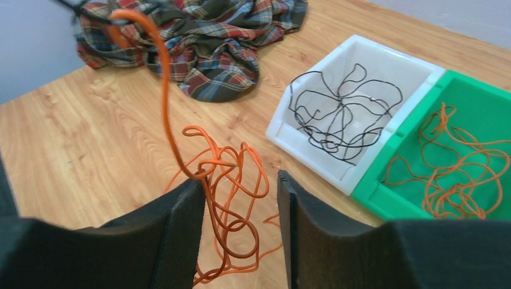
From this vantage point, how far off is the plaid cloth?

Roughly 403 millimetres.

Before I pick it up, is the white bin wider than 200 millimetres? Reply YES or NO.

NO.

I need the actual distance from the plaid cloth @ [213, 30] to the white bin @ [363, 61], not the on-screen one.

Roughly 227 millimetres.

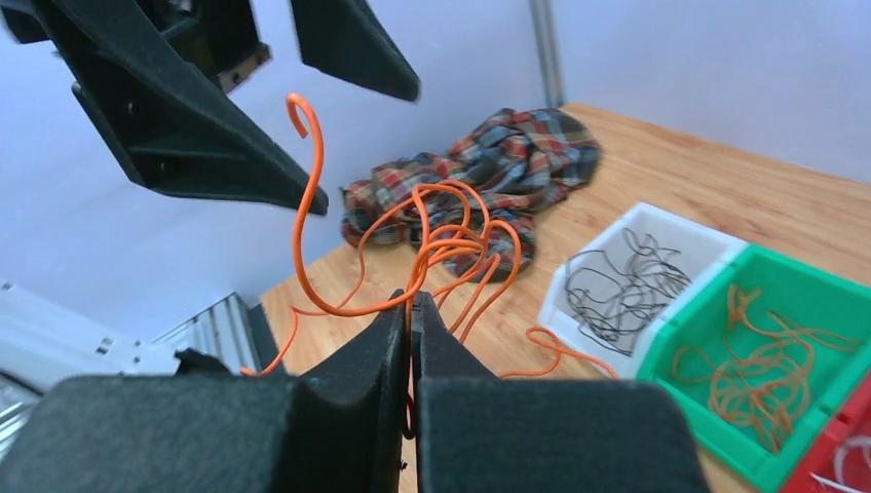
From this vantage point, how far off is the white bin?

Roughly 449 millimetres.

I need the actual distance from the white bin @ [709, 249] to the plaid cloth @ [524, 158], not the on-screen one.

Roughly 297 millimetres.

